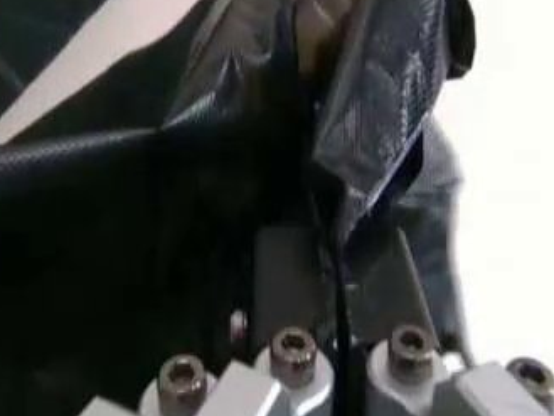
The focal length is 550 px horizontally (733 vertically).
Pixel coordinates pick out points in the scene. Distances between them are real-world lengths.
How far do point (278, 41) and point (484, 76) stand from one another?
0.597m

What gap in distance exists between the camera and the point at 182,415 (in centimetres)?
8.6

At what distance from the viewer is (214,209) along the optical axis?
14.1 centimetres

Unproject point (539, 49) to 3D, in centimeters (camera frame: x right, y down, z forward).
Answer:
(32.1, -14.5, 66.8)

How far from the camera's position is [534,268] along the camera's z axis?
75.2cm

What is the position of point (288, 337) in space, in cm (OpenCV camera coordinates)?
(0.2, 1.7, 9.4)

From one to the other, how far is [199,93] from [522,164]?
2.083ft

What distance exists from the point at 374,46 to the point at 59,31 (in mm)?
386

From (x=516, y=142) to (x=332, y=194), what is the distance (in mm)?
619

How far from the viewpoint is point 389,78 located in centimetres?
12.3

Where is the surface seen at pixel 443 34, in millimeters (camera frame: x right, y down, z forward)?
(40, -31, 131)

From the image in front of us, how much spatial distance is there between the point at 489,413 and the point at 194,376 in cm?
4.5

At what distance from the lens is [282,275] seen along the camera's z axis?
11.2 centimetres

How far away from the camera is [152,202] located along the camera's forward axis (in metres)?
0.138

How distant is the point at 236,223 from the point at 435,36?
6.0 cm

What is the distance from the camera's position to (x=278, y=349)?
0.091m

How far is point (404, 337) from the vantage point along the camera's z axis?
95mm

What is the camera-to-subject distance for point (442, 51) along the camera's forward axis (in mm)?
130
